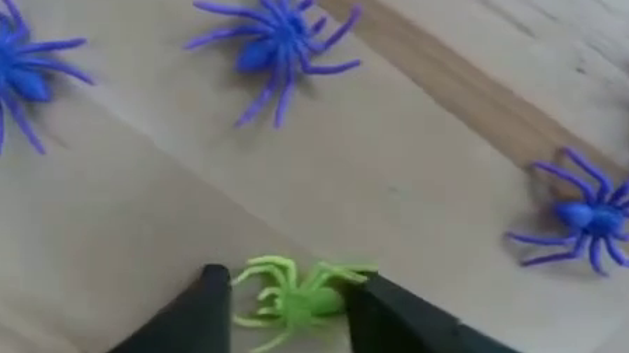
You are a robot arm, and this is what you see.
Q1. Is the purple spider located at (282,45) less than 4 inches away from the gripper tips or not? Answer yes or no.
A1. yes

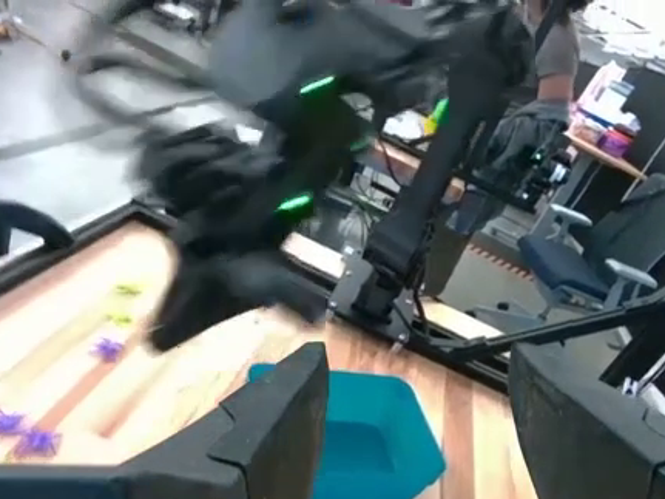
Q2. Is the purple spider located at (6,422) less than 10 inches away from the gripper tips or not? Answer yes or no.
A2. no

